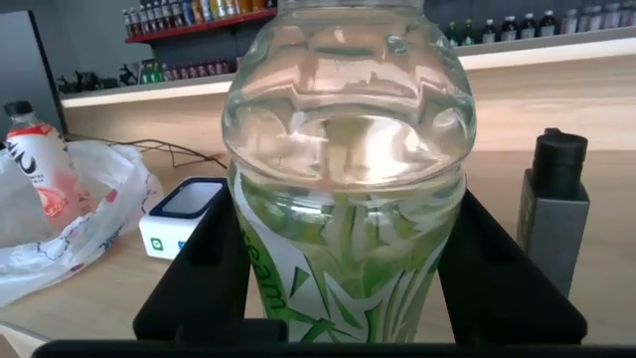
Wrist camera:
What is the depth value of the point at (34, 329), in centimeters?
Depth: 35.8 centimeters.

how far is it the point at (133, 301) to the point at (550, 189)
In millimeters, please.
Around 434 millimeters, point to point.

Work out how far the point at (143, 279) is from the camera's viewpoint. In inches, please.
About 15.7 inches.

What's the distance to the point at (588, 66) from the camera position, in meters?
Approximately 0.464 meters.

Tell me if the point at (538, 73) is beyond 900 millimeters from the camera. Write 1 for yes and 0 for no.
0

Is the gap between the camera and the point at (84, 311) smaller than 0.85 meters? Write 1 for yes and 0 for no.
1

